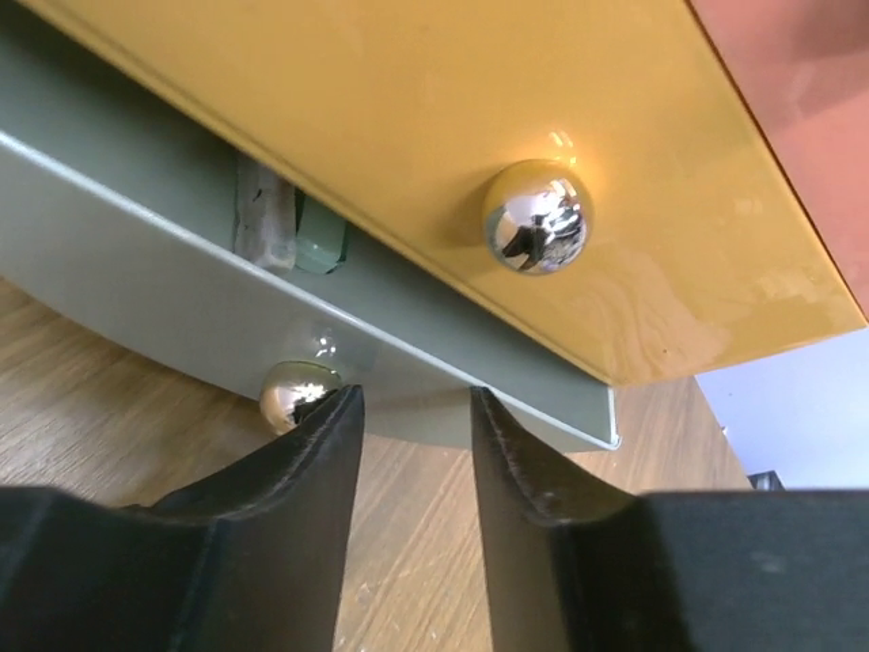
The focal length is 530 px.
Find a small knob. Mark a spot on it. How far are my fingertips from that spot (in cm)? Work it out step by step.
Where the fingertips would meet: at (415, 399), depth ≈ 14.9 cm
Small knob: at (535, 207), depth ≈ 10.2 cm
Ahead = object depth - fingertip depth = 10.2 - 14.9 = -4.7 cm
Right of the fingertips ≈ 2.5 cm
Down from the fingertips ≈ -4.3 cm
Distance = √(ahead² + right² + down²) = √((-4.7)² + 2.5² + (-4.3)²) = 6.8 cm
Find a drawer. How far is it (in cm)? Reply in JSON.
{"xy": [98, 268], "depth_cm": 12.1}
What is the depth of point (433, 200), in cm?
11.7
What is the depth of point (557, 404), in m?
0.192
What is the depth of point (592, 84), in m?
0.089
